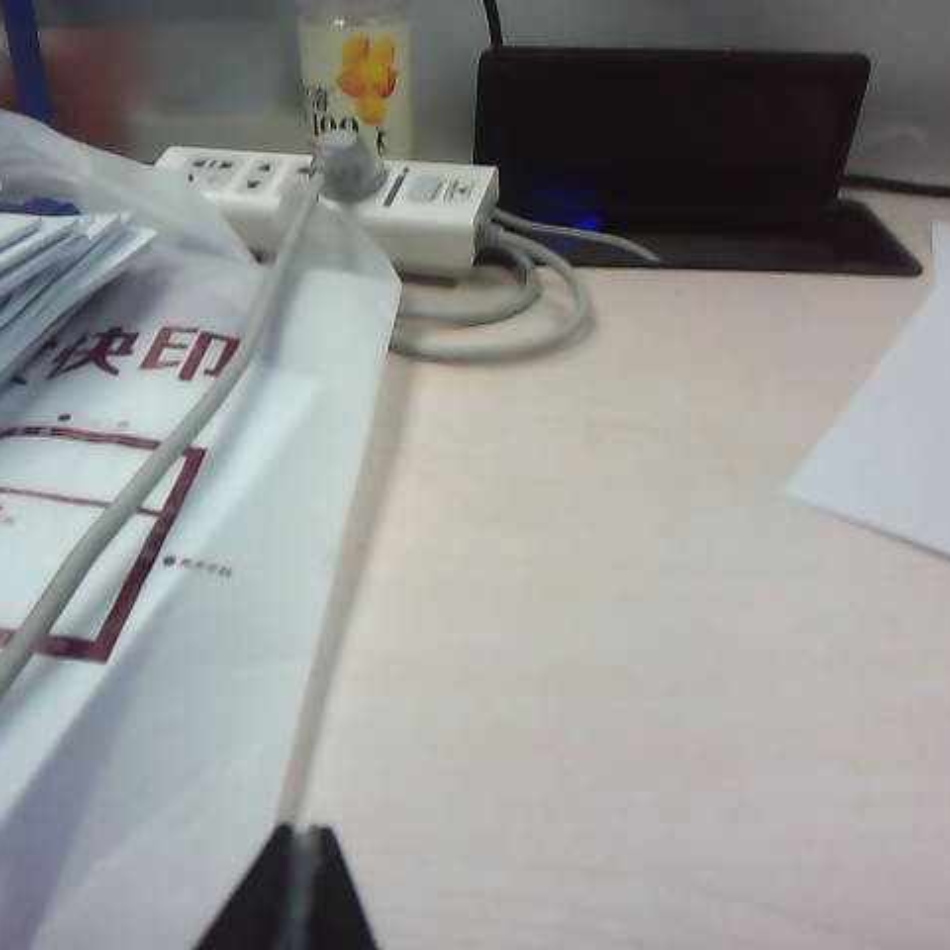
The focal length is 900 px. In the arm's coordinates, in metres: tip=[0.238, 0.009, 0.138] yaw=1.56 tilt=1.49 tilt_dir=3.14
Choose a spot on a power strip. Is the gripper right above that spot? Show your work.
Power strip: at (428, 208)
Where the gripper would land: below the image
Offset right in the image ≈ 0.022 m
Offset up in the image ≈ 0.396 m
Image right, in the arm's axes = (cos(yaw), sin(yaw)) = (cos(1.56), sin(1.56)) = (0.011, 1.000)
Image up, in the arm's axes = (-sin(yaw), cos(yaw)) = (-1.000, 0.011)
Move = offset right * image right + offset up * image up = 0.022 * (0.011, 1.000) + 0.396 * (-1.000, 0.011) = (-0.396, 0.026) m
New position = tip + move = (0.238, 0.009) + (-0.396, 0.026) = (-0.158, 0.035) m
Distance to move = sqrt((-0.396)^2 + 0.026^2) = 0.397 m
Lined up (within 0.02 m)? 0.397 >= 0.02, so no
